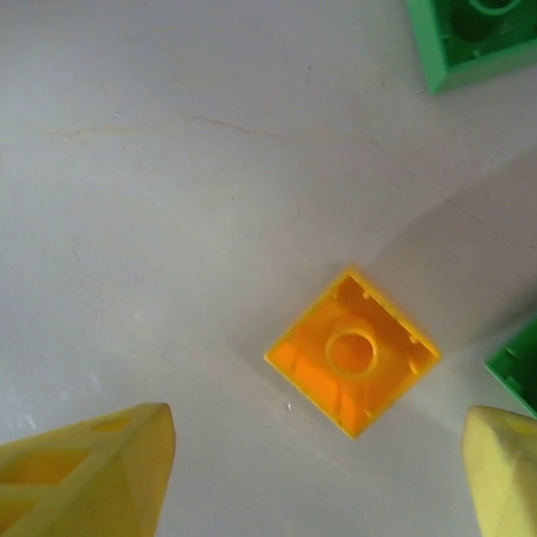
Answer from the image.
In standard pixel coordinates, does the green cube at pixel (470, 39) have a larger x-coordinate than the yellow-orange lego at pixel (354, 355)?

Yes

If I put my fingers on the left side of the yellow-orange lego at pixel (354, 355), from the camera's view, are they between the yellow-orange lego at pixel (354, 355) and the green cube at pixel (470, 39)?

No

